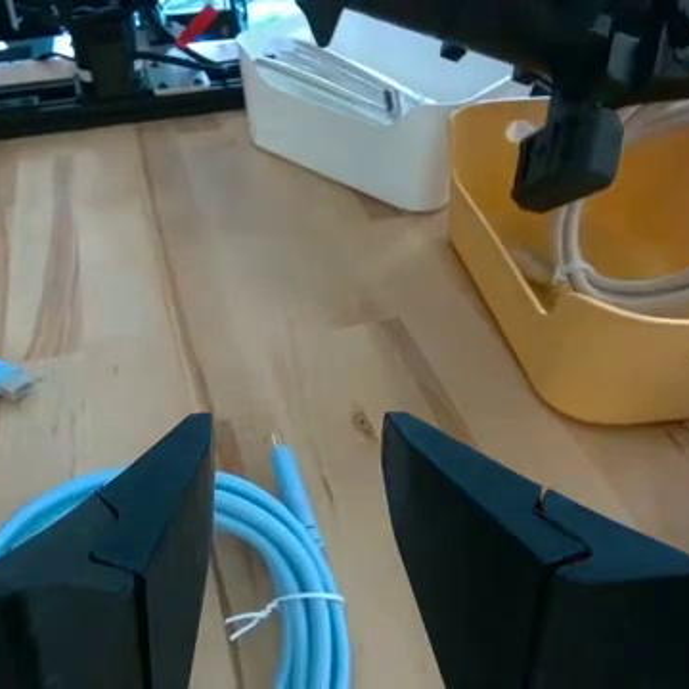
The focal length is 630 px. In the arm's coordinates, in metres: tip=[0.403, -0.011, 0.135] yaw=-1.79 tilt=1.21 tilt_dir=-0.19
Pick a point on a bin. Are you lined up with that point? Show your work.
Bin: pixel (640, 355)
Spot straight below the gripper: below the picture
Error right in the picture ≈ 0.138 m
Error up in the picture ≈ 0.115 m
Picture right, in the arm's axes = (cos(yaw), sin(yaw)) = (cos(-1.79), sin(-1.79)) = (-0.217, -0.976)
Picture up, in the arm's axes = (-sin(yaw), cos(yaw)) = (0.976, -0.217)
Move = error right · picture right + error up · picture up = 0.138 · (-0.217, -0.976) + 0.115 · (0.976, -0.217) = (0.082, -0.160) m
Goal = tip + move = (0.403, -0.011) + (0.082, -0.160) = (0.485, -0.171) m
Length of the move = √(0.082² + (-0.160)²) = 0.180 m
Lined up (within 0.02 m)? 0.180 ≥ 0.02, so no
